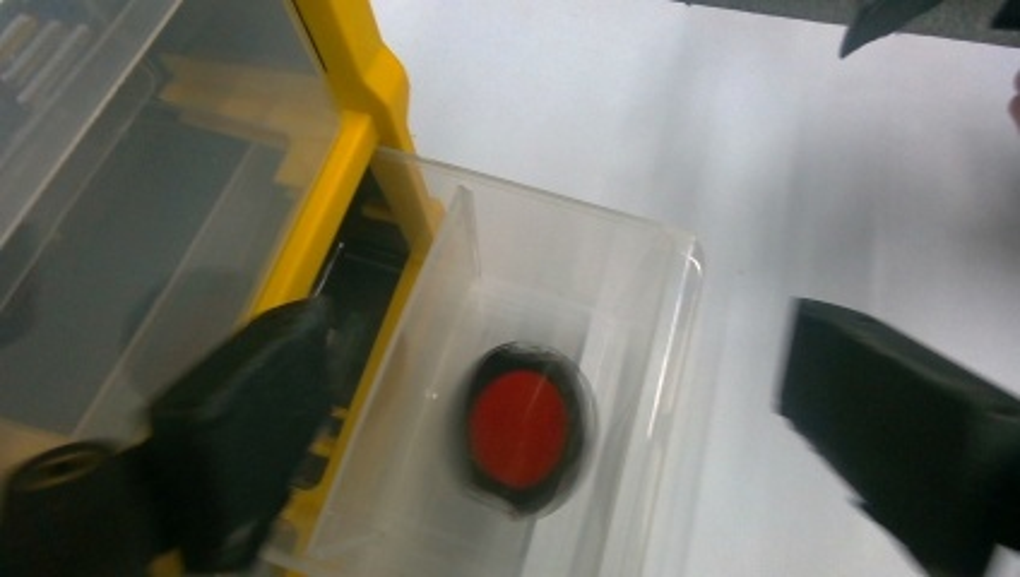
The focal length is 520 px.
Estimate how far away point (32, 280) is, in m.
0.08
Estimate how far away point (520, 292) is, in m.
0.24
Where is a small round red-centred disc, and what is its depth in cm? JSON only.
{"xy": [518, 421], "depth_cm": 20.6}
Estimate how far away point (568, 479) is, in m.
0.20
